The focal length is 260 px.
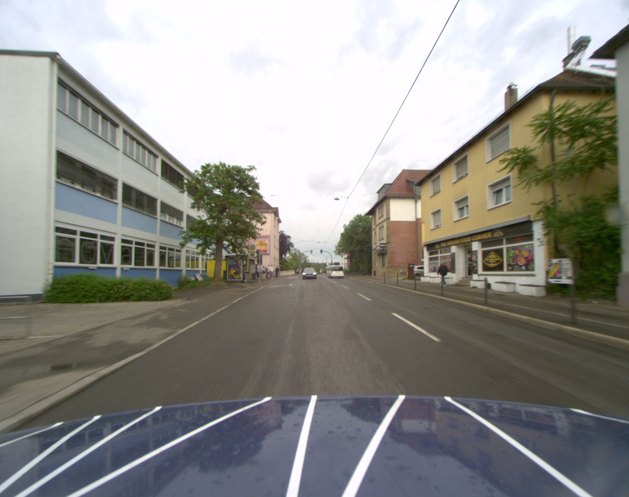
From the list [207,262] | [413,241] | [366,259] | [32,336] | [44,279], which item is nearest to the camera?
[32,336]

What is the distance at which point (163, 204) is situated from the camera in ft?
67.5

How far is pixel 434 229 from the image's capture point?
22040 mm

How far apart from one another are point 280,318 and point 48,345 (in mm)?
5330

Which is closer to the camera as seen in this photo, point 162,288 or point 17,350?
point 17,350

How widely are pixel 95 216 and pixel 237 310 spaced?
1035cm

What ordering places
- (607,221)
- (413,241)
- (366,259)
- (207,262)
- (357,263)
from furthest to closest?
(357,263) → (366,259) → (413,241) → (207,262) → (607,221)

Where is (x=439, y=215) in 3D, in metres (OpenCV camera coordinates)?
(10.30, -2.68, 21.54)

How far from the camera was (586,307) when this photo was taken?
374 inches

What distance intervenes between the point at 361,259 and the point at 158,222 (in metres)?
38.4

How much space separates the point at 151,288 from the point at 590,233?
16906 mm

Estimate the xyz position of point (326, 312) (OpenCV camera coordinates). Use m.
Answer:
(0.40, 2.22, 8.76)

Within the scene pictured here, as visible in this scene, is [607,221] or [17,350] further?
[607,221]

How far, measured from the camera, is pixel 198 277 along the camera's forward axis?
26.0 m

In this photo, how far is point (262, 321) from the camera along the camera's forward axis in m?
7.72

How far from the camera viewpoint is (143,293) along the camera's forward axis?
1111 centimetres

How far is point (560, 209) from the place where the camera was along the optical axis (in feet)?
36.5

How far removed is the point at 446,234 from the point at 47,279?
23.4 m

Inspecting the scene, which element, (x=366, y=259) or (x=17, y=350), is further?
(x=366, y=259)

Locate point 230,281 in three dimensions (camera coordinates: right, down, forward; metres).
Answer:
(-7.57, 3.03, 23.25)

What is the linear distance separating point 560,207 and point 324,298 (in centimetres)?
1112

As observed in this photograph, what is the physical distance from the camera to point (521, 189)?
13.1m

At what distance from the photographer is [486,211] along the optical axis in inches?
609
